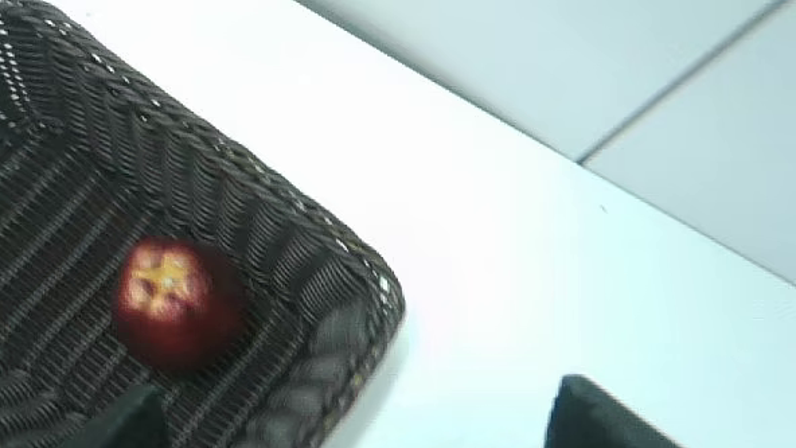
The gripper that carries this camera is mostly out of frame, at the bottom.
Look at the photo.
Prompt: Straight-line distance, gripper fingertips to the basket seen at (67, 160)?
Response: 343mm

